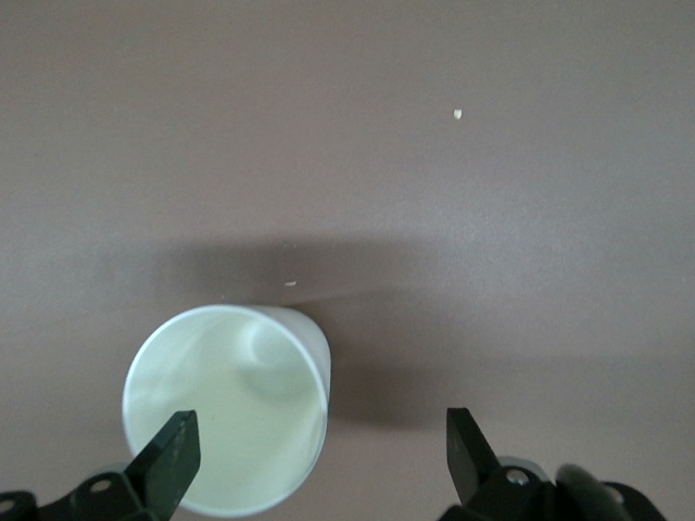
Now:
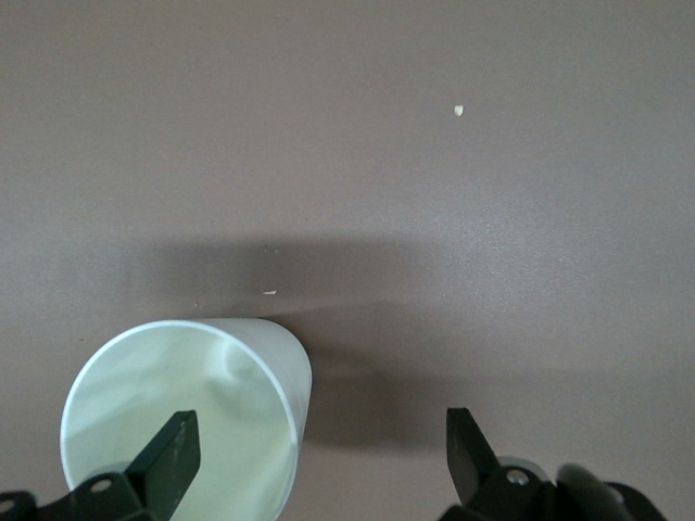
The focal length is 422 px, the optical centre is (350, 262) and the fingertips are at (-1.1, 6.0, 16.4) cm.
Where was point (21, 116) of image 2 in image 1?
[59, 129]
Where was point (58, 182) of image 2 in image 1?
[94, 188]
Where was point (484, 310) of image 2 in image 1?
[485, 295]
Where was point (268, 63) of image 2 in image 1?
[282, 75]
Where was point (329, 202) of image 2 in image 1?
[342, 200]
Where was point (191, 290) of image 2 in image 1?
[218, 283]
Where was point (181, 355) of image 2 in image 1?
[214, 341]
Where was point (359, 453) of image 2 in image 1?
[374, 427]
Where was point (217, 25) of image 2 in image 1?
[234, 41]
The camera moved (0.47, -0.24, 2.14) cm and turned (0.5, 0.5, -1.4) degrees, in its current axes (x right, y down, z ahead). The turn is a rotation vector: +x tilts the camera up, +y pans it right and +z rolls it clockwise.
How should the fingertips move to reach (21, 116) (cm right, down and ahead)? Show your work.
Same point in image 1: (59, 129)
Lens distortion: small
With the camera's turn undone = (59, 129) rotated by (-0.5, -0.5, 1.4) degrees = (58, 125)
Parallax in x = 58 - 21 = 37 px
Pixels from centre = 58 - 350 = -292 px
Depth = (focal length * move right - pixels from centre * move ahead) / parallax = (422 * 0.47 - (-292) * 2.14) / 37 = (198.34 - (-624.88)) / 37 = 823.22 / 37 = 22.2 cm
Right of the camera ≈ -17.5 cm
Down from the camera ≈ -7.8 cm
Offset = (right, down, depth) - fingertips = (-17.5, -7.8, 22.2) - (-1.1, 6.0, 16.4) = (-16.4, -13.8, 5.8) cm
Would the fingertips close on that exact spot? no
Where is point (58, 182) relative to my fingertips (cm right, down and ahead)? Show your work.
Same point in image 1: (94, 188)
Lens distortion: small
With the camera's turn undone = (94, 188) rotated by (-0.5, -0.5, 1.4) degrees = (91, 185)
Parallax in x = 91 - 58 = 33 px
Pixels from centre = 91 - 350 = -259 px
Depth = (focal length * move right - pixels from centre * move ahead) / parallax = (422 * 0.47 - (-259) * 2.14) / 33 = (198.34 - (-554.26)) / 33 = 752.6 / 33 = 22.8 cm
Right of the camera ≈ -16.0 cm
Down from the camera ≈ -4.4 cm
Offset = (right, down, depth) - fingertips = (-16.0, -4.4, 22.8) - (-1.1, 6.0, 16.4) = (-14.9, -10.4, 6.4) cm
Would the fingertips close on that exact spot? no
